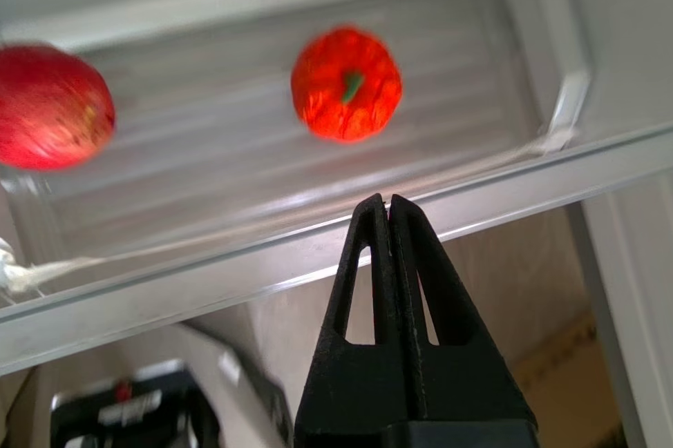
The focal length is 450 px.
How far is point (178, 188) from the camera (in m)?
0.335
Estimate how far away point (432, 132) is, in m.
0.369
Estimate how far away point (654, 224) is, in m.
0.306
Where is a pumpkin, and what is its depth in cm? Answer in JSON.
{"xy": [345, 72], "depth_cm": 28.7}
